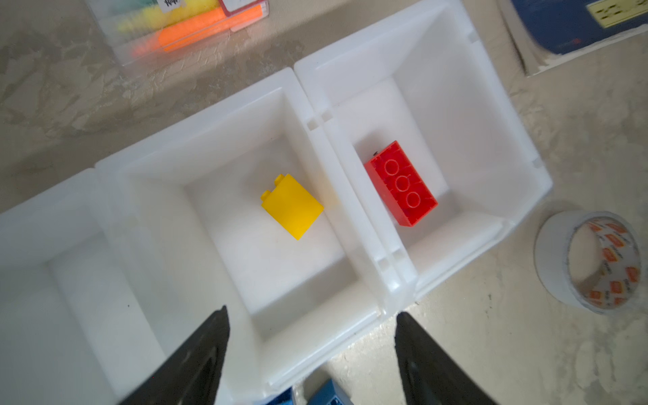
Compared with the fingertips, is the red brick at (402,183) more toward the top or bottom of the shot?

Top.

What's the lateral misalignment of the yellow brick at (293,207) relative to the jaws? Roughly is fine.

14mm to the left.

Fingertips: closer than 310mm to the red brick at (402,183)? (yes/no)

Yes.

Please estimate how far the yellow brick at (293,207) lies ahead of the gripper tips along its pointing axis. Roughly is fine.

About 92mm.

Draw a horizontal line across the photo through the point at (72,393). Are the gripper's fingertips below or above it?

Above.

